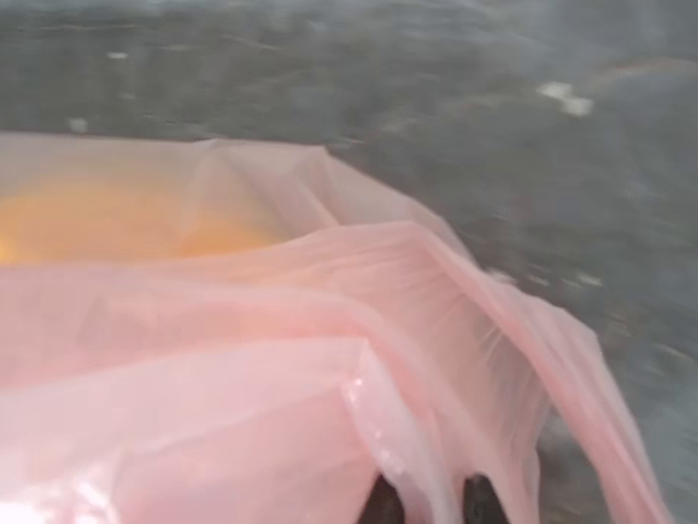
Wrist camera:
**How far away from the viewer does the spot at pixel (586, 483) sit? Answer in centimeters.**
13.3

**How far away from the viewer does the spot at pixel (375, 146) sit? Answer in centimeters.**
15.2

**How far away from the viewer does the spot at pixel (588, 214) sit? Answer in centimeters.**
13.0

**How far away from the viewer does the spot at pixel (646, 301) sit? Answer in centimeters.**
12.6

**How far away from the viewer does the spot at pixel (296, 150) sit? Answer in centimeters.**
15.9

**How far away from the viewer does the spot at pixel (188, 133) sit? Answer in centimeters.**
17.4

